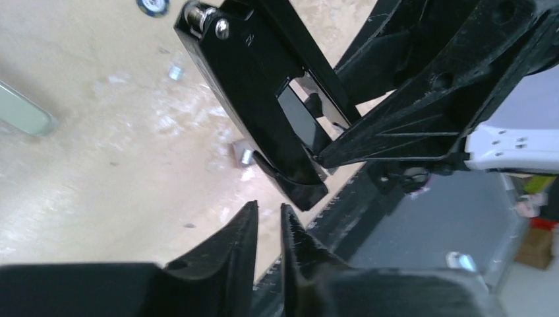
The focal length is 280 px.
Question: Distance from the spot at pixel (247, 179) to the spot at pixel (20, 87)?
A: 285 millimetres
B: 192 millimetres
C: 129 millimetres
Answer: A: 285 millimetres

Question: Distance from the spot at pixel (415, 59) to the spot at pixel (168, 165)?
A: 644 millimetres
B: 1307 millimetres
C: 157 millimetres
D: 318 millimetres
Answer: D: 318 millimetres

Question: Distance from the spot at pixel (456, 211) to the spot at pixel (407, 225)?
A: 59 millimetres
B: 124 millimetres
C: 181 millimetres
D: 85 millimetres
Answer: C: 181 millimetres

